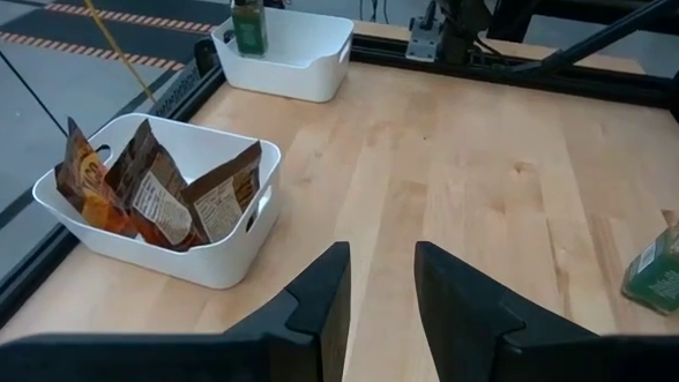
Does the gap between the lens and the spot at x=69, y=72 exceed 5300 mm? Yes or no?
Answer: No.
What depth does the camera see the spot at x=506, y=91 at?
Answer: It's about 62.8 cm away.
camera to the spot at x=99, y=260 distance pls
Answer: I'd estimate 37.4 cm.
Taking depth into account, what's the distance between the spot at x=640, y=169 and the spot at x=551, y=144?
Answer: Estimated: 11.7 cm.
